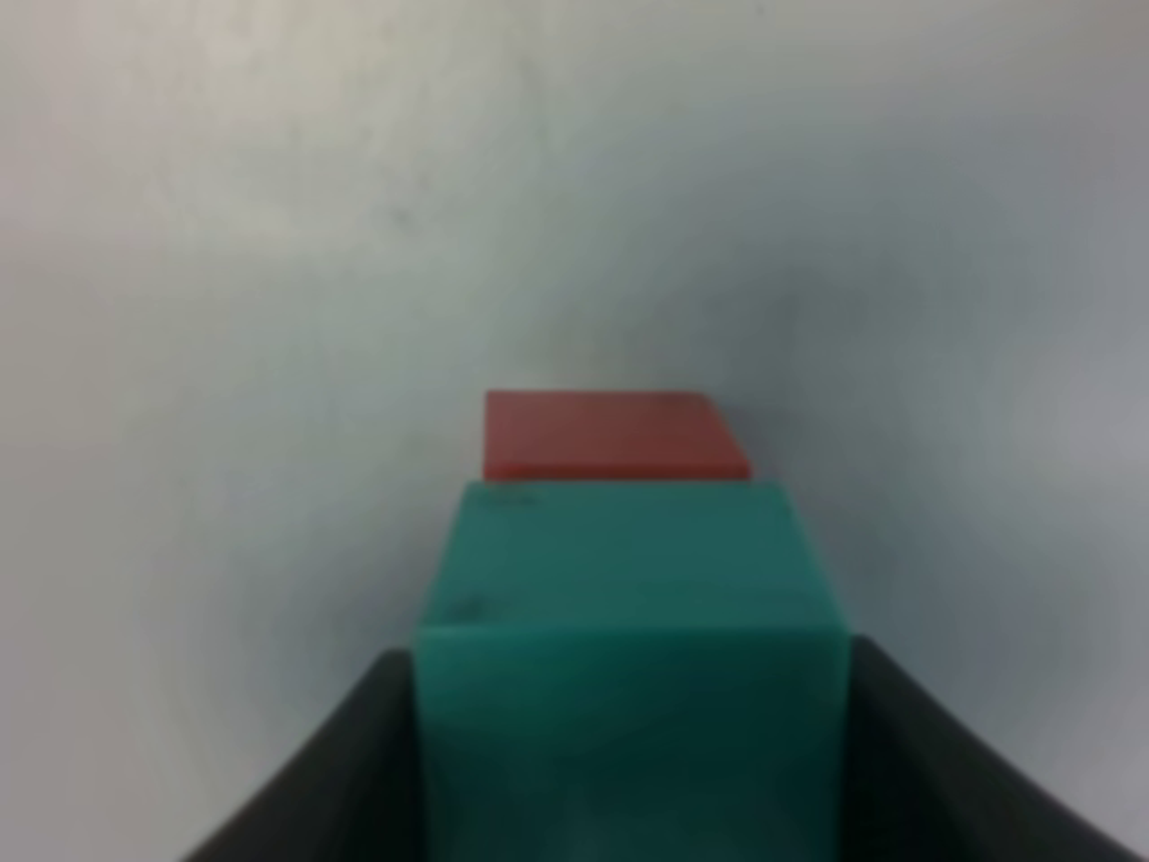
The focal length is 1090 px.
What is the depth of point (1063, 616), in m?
0.219
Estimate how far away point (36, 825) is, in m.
0.203
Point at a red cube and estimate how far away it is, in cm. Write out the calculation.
Position in the image: (614, 437)
Endpoints: (483, 435), (731, 435)
Apparent span = 731 - 483 = 248 px
True span ≈ 4.0 cm
Distance = focal length × true span / apparent span = 1090 × 4.0 / 248 = 17.6 cm
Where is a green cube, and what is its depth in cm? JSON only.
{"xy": [629, 629], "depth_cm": 11.4}
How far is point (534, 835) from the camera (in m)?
0.119
